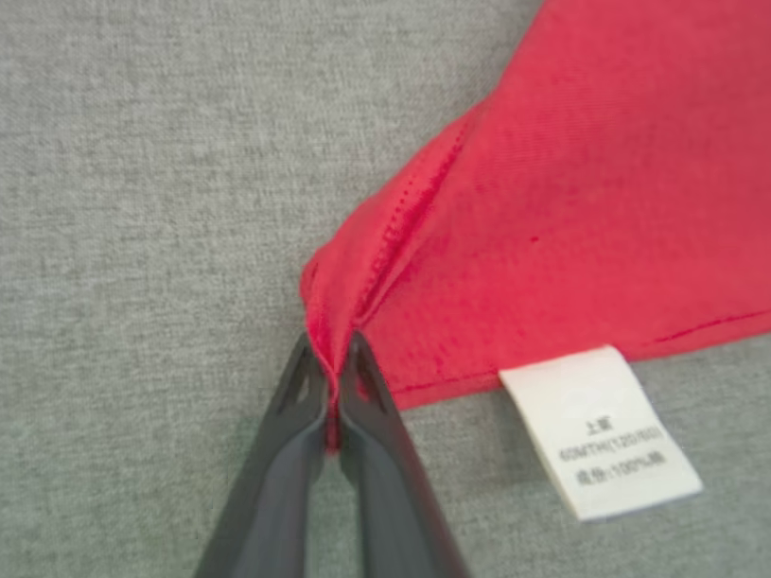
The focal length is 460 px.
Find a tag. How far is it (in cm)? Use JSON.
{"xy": [603, 433], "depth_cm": 9.0}
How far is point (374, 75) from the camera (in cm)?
11.2
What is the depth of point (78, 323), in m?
0.093
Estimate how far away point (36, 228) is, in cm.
9.4
